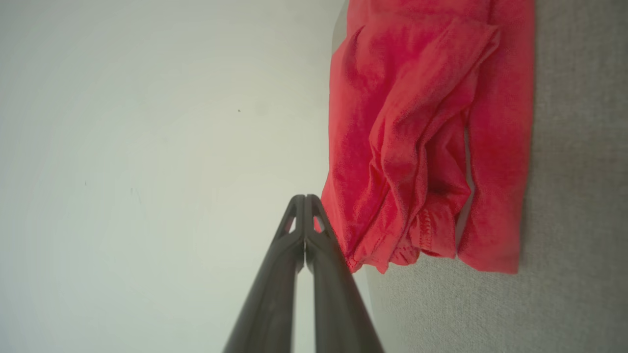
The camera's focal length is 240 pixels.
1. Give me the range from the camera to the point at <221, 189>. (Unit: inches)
23.4in
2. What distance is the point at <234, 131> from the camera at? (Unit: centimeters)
56.8cm
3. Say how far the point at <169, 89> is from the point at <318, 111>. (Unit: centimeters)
34.0cm
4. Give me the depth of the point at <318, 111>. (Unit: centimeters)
57.8cm
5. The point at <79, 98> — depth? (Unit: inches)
20.2in
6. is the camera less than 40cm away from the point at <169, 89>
no
